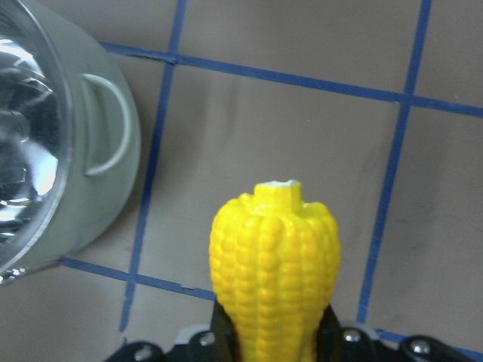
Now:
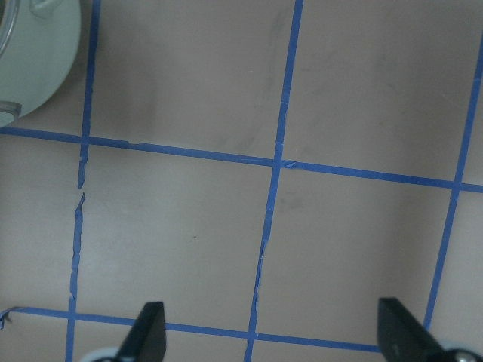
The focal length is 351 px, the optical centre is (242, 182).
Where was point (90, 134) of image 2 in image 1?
[140, 271]
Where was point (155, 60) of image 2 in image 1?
[221, 195]
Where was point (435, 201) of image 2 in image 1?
out of view
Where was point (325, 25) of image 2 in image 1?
[431, 169]
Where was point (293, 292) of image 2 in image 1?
out of view
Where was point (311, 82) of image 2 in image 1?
[408, 236]
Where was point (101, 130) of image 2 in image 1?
[152, 267]
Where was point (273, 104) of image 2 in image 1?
[358, 257]
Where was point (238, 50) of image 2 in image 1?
[321, 191]
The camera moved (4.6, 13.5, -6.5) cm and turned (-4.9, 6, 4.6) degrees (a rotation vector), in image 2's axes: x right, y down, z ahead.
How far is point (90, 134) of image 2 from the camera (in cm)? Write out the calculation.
Match in image 1: (140, 271)
Lens distortion: small
With the camera's turn undone = (140, 271) rotated by (4.9, -6, -4.6) degrees = (108, 252)
Parallax in y = 252 - 134 = 118 px
Pixels from centre = 252 - 182 = 70 px
Depth = (focal length × move down - pixels from centre × move ahead) / parallax = (351 × 13.5 - 70 × (-6.5)) / 118 = (4738.5 - (-455)) / 118 = 5193.5 / 118 = 44.0 cm
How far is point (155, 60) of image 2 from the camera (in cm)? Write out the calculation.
Match in image 1: (221, 195)
Lens distortion: small
With the camera's turn undone = (221, 195) rotated by (4.9, -6, -4.6) degrees = (184, 168)
Parallax in y = 168 - 60 = 108 px
Pixels from centre = 168 - 182 = -14 px
Depth = (focal length × move down - pixels from centre × move ahead) / parallax = (351 × 13.5 - (-14) × (-6.5)) / 108 = (4738.5 - 91) / 108 = 4647.5 / 108 = 43.0 cm
